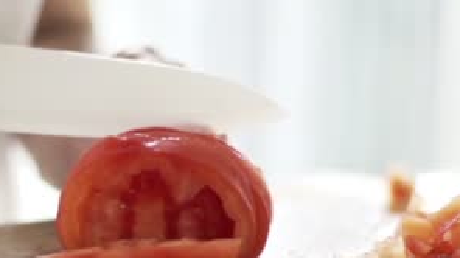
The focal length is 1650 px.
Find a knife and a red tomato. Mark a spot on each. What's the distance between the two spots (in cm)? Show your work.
Knife: at (39, 89), depth: about 64.5 cm
Red tomato: at (165, 193), depth: about 62.9 cm
Gap across the image: about 6.4 cm
Depth gap = 64.5 - 62.9 = 1.6 cm
Total distance = sqrt(gap across the image^2 + depth gap^2) = sqrt(6.4^2 + 1.6^2) = 6.6 cm
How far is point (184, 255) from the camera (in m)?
0.593
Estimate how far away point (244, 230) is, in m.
0.624
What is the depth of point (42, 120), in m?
0.653
